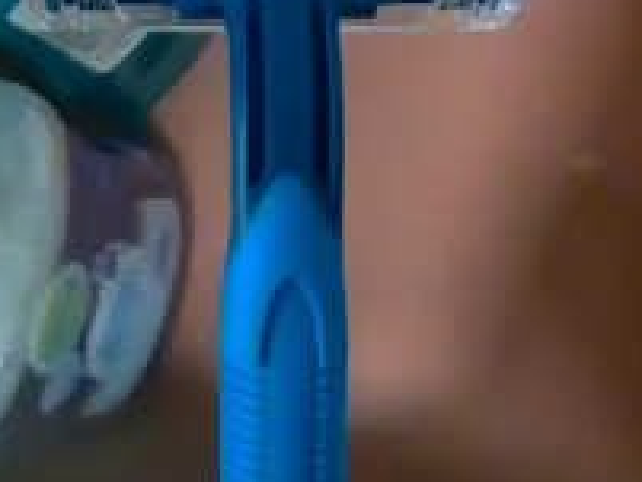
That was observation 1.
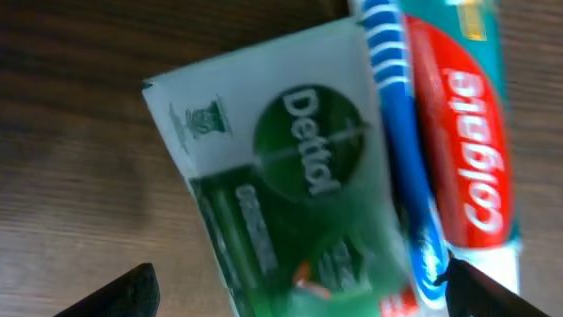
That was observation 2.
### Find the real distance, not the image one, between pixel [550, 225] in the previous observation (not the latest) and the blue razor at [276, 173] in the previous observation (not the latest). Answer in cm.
20.3

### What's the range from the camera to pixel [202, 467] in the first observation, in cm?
28.7

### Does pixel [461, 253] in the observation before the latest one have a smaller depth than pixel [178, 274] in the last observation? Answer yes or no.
No.

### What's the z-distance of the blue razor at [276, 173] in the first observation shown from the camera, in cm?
8.3

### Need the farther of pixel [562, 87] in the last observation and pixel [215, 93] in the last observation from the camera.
pixel [562, 87] in the last observation

